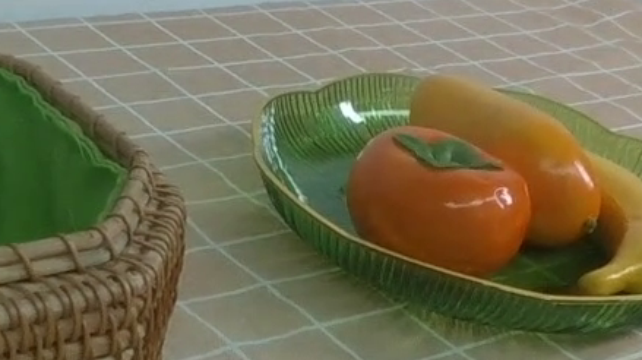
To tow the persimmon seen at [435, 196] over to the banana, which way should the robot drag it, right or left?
Right
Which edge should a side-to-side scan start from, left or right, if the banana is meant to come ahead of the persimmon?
Right
